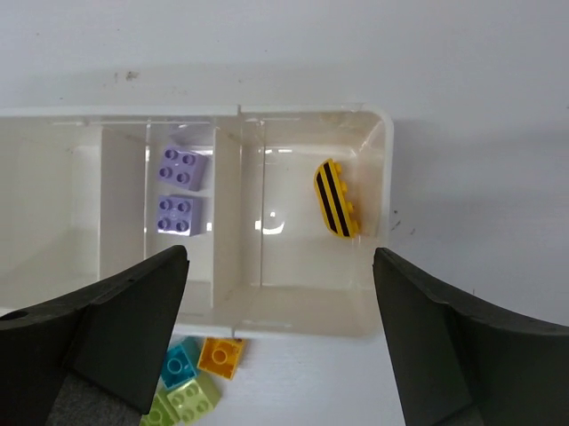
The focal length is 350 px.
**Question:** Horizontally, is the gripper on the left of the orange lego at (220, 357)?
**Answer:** No.

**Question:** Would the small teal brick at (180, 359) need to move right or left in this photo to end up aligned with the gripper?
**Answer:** Right.

